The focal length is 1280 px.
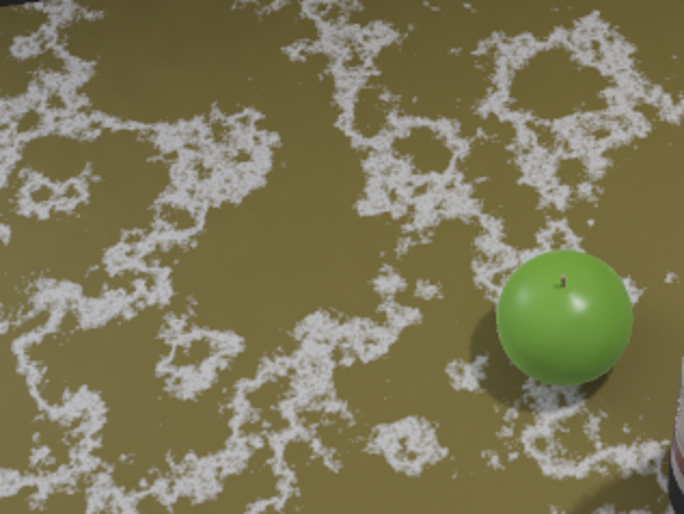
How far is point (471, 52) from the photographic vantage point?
0.863m

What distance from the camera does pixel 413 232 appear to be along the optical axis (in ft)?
2.611

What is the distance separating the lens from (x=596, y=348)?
67.4 centimetres

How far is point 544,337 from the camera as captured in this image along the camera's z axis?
67.4 cm

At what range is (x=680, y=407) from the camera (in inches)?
22.90

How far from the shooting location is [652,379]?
71.5cm

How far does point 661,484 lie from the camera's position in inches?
26.83

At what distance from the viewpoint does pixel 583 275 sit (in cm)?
68.0
